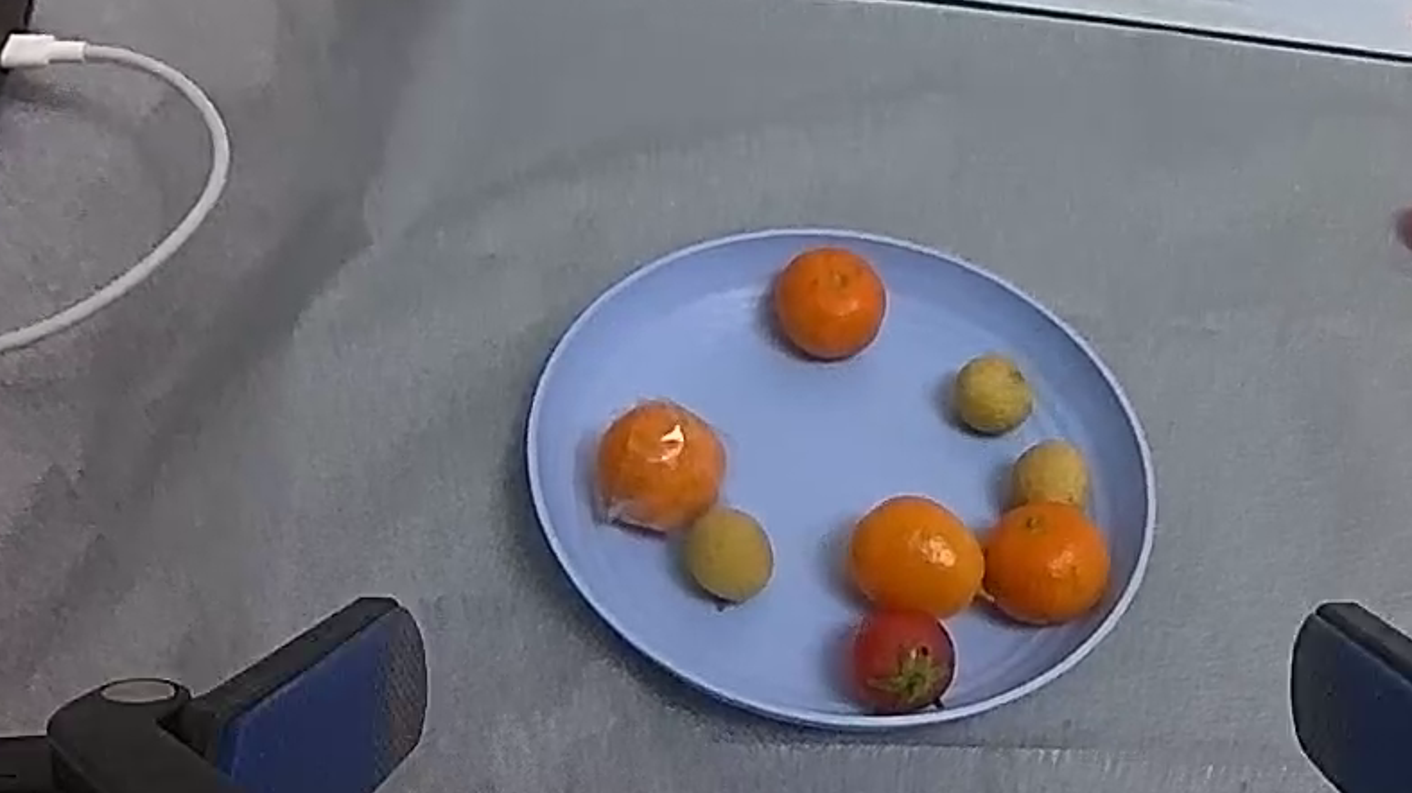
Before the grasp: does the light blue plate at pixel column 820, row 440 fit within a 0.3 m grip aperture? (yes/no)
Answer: Yes
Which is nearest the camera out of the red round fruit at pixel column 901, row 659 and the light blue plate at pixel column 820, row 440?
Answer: It's the red round fruit.
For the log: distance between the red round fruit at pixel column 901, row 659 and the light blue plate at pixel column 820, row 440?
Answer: Roughly 0.101 m in a straight line.
